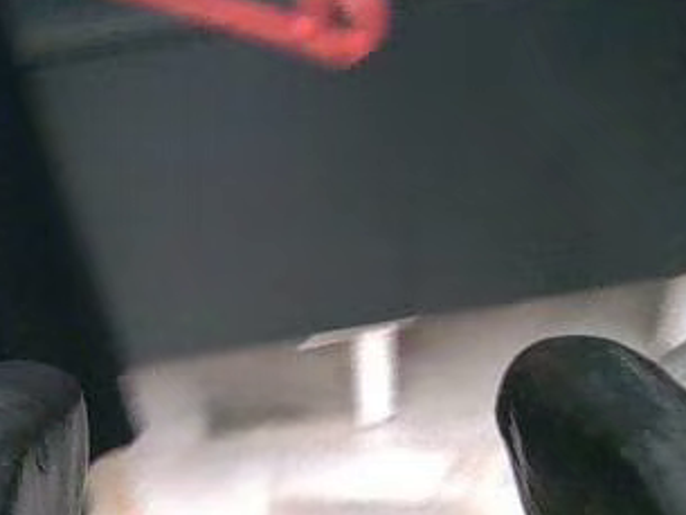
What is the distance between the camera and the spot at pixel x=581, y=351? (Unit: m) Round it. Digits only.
0.10

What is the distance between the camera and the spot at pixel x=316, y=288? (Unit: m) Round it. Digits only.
0.85

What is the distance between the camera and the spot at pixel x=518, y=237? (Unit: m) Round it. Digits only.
0.87

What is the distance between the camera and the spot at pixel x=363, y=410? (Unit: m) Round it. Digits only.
1.06

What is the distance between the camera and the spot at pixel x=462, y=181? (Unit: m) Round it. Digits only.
0.82

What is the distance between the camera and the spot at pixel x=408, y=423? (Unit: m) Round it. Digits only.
1.08

